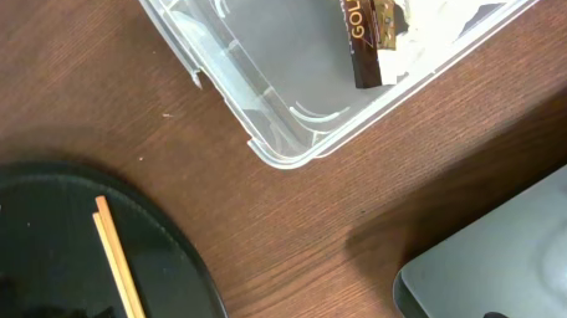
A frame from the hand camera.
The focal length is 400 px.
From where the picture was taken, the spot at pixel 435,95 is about 30.5cm away.
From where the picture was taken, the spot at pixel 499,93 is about 29.7cm away.
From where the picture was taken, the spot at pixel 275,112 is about 32.2cm away.
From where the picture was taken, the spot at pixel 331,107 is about 31.5cm away.
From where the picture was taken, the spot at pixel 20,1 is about 37.3cm away.
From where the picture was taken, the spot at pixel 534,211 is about 29.1cm away.
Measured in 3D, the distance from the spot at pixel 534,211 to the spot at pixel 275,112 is 20.6cm.
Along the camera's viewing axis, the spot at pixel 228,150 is 33.9cm out.
